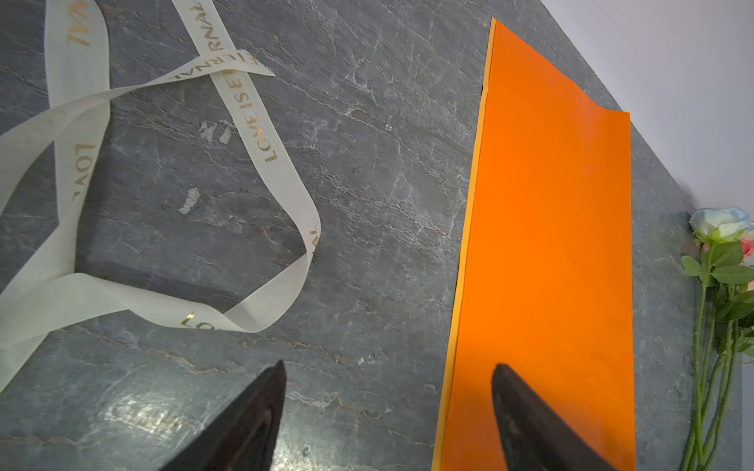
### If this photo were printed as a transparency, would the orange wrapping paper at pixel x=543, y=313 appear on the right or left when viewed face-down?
left

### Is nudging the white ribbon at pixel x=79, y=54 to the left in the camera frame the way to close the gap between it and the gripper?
no

